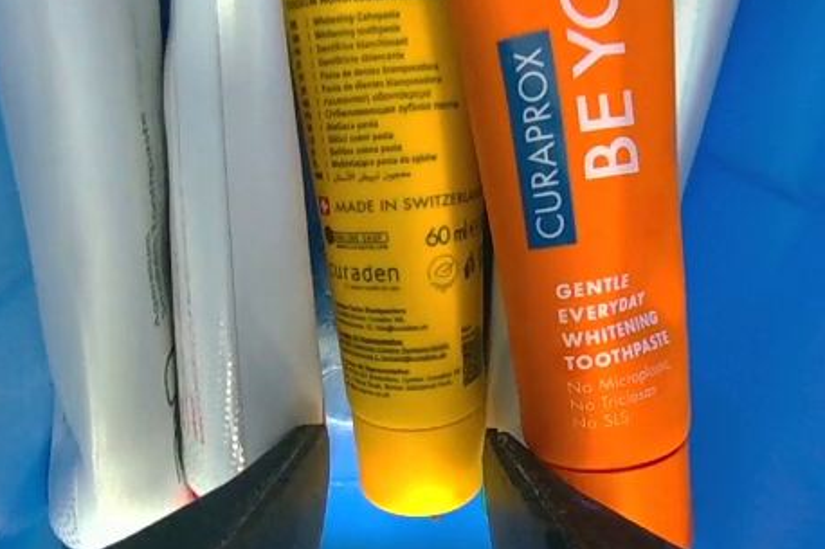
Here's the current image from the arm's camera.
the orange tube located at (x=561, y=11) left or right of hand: Right
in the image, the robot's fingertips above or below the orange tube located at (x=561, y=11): Below
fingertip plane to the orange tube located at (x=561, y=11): 0.5 in
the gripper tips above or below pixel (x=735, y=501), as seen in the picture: Above
